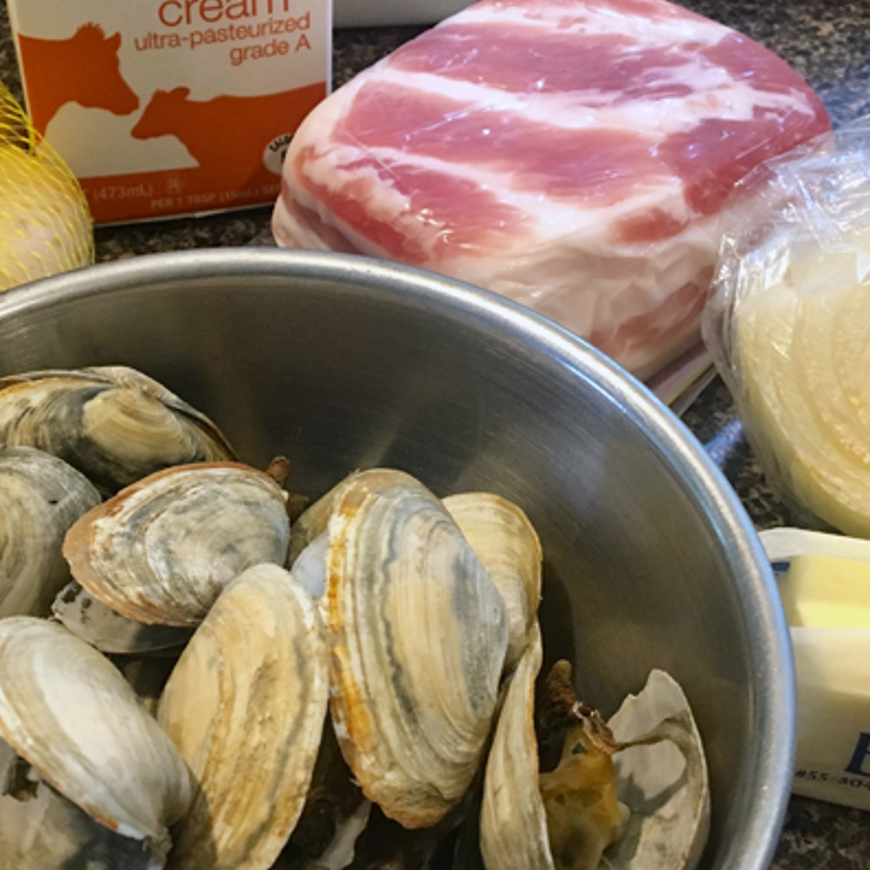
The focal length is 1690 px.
which is nearer, point (260, 293) or point (429, 686)
Answer: point (429, 686)
The plastic wrapped bacon seen at (552, 159) or point (855, 633), farther from camera?
Answer: the plastic wrapped bacon seen at (552, 159)
Please tell me the depth of point (578, 491) as seen from the camera.
Answer: 0.331m
How far apart, point to point, are point (578, 491) and the plastic wrapped bacon seen at (552, 159)?
Answer: 0.094m
In three-dimensional space, how far apart are point (855, 633) and point (260, 293)?
Answer: 0.132m
